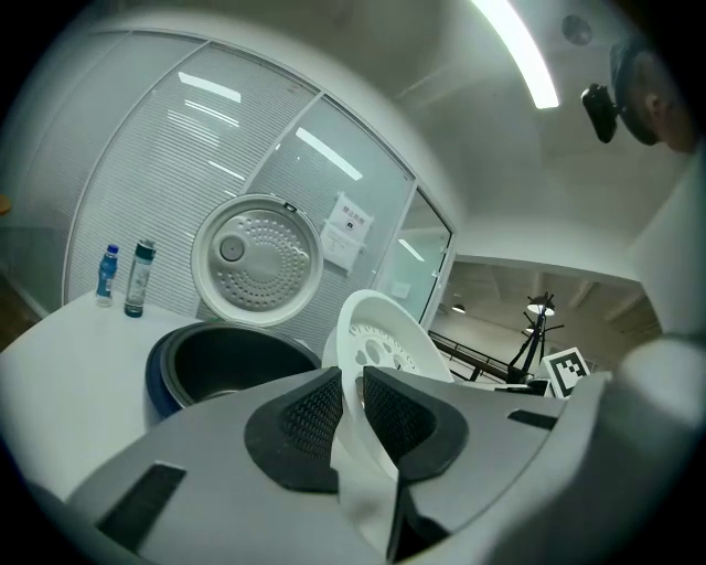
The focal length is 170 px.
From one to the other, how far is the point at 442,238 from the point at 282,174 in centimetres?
188.4

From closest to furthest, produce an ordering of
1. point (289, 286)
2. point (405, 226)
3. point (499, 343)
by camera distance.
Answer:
point (289, 286), point (405, 226), point (499, 343)

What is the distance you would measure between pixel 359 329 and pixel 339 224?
3.462 ft

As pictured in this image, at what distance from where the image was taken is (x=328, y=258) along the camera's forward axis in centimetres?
112.1

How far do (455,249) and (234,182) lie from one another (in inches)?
92.16

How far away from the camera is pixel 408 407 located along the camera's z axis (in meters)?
0.067

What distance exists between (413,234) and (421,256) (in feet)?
0.958

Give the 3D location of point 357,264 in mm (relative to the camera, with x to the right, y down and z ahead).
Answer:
(53, -157, 1266)

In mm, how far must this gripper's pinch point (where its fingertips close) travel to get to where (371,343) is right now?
57

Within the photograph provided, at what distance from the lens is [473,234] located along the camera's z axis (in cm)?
185.7

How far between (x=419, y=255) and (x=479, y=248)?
84.8 centimetres

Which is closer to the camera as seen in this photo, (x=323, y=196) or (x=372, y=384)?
(x=372, y=384)

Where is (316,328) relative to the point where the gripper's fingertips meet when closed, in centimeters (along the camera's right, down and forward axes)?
(-26.4, 26.6, 107.8)

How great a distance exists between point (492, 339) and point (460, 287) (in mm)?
2099

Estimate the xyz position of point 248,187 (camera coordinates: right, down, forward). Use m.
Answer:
(-0.577, -0.553, 0.778)

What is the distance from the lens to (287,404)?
62mm

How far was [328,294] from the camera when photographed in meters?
1.187

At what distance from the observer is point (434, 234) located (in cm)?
180.3

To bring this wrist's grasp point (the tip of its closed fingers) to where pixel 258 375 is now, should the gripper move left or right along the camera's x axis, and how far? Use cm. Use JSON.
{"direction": "left", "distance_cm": 19.1}

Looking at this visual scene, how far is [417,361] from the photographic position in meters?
0.202

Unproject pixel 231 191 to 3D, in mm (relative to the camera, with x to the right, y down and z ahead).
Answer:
(-661, -516, 734)

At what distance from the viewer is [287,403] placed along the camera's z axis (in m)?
0.062

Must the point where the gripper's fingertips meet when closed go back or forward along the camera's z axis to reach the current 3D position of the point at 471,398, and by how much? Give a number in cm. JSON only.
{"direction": "back", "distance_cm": 5.3}

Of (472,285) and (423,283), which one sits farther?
(472,285)

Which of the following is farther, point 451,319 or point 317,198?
point 451,319

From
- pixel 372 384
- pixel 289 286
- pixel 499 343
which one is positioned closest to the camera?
pixel 372 384

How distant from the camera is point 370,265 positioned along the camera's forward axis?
1.331 m
